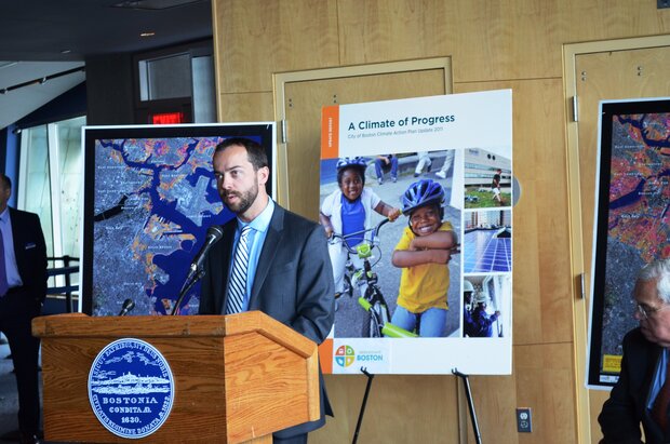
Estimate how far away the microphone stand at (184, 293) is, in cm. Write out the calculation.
Edges: (200, 268), (170, 314)
Actual size across the line of sight ≈ 15.8 cm
Size in pixels = √((200 - 170)² + (314 - 268)²) = 55 px
Focal length ≈ 950 px
Distance from the camera = focal length × actual size / size in pixels = 950 × 15.8 / 55 = 272.9 cm
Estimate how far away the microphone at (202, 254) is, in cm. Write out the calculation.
Edges: (219, 225), (190, 277)
Actual size across the line of sight ≈ 17.2 cm
Size in pixels = √((219 - 190)² + (277 - 225)²) = 60 px
Distance from the camera = focal length × actual size / size in pixels = 950 × 17.2 / 60 = 272.3 cm
